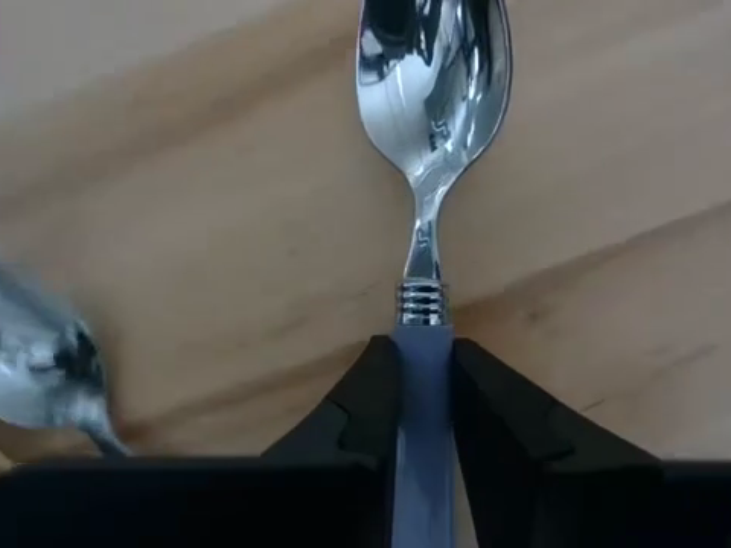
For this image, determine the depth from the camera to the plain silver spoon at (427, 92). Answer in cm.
Depth: 10.9 cm.

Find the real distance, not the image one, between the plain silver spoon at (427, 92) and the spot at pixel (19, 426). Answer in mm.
roughly 134 mm

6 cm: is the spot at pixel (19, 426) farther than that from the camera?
Yep

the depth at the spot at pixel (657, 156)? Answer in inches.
Its depth is about 4.7 in.

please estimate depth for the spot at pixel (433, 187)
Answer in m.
The depth is 0.108 m.

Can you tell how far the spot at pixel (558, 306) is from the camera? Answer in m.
The depth is 0.120 m.

